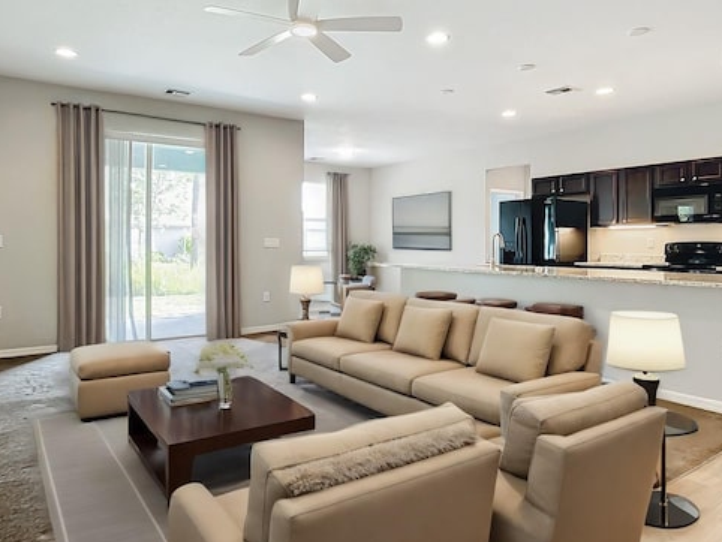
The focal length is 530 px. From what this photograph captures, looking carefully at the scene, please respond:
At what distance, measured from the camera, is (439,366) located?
3612 mm

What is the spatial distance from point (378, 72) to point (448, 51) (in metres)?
0.85

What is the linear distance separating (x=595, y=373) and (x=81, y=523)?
2.85 m

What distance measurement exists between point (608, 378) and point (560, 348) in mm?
1897

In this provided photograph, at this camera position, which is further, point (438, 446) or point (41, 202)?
point (41, 202)

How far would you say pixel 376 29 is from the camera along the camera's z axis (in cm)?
338

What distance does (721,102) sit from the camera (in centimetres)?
640

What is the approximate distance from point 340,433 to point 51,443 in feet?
8.81

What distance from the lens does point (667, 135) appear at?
688 cm

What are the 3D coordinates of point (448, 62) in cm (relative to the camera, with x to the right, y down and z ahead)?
(83, -199, 499)

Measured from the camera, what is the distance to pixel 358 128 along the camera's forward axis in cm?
786

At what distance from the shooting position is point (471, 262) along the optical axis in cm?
955

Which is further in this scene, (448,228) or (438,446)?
(448,228)

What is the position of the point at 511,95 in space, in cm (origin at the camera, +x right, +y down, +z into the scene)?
(173, -203, 606)

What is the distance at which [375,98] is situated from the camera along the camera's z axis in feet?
20.5

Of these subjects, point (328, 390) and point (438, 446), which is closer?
point (438, 446)

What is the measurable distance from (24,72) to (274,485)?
5697mm

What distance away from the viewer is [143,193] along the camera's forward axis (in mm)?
6236

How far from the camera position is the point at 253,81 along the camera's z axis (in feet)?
18.0

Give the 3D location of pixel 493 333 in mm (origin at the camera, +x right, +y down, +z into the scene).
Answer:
(841, 393, 3407)

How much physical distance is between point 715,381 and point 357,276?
7.57 meters

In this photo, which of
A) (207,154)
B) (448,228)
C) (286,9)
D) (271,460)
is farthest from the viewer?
(448,228)

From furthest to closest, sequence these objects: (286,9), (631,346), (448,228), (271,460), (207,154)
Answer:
(448,228)
(207,154)
(286,9)
(631,346)
(271,460)
